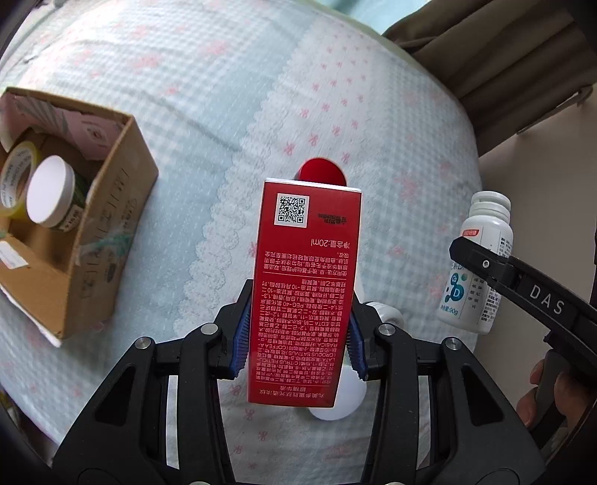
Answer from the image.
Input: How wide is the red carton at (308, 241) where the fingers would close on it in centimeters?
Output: 3.9
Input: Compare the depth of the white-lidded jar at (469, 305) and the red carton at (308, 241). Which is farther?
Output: white-lidded jar
